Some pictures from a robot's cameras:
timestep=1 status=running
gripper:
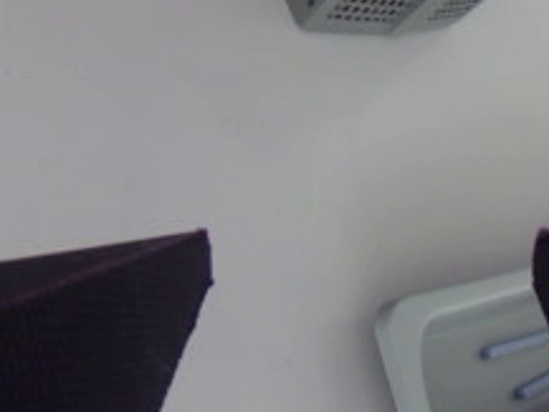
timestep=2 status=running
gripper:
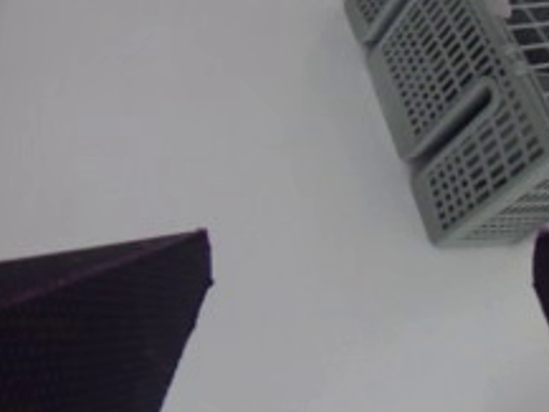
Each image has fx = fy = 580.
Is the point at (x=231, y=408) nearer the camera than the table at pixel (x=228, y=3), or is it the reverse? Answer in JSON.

{"estimate": "point at (x=231, y=408)"}

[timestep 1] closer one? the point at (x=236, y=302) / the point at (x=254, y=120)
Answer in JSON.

{"estimate": "point at (x=236, y=302)"}

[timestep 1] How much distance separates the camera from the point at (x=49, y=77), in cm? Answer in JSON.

{"estimate_cm": 23.5}

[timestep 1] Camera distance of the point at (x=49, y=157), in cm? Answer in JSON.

{"estimate_cm": 22.5}

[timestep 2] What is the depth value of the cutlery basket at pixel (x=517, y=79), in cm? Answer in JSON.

{"estimate_cm": 26.1}

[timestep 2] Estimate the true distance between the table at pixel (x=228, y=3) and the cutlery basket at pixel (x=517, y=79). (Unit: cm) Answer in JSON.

{"estimate_cm": 21.0}

